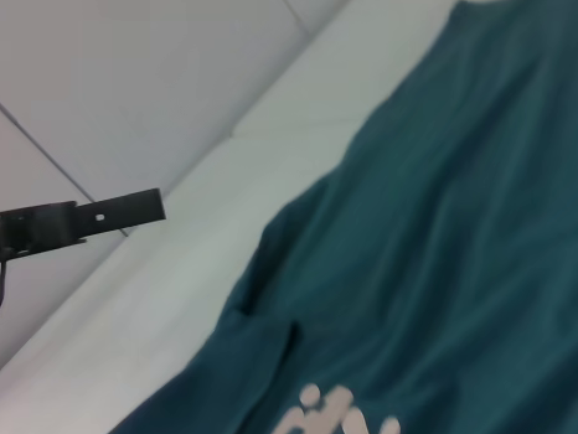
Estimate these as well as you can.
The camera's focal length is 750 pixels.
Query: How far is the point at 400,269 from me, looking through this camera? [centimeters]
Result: roughly 48.1 cm
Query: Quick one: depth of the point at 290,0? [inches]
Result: roughly 41.7 in
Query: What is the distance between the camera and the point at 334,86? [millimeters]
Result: roughly 864 mm
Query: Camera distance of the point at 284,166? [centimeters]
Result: roughly 77.4 cm
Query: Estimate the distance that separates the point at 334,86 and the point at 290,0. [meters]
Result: roughly 0.250 m
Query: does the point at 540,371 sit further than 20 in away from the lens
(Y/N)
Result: N
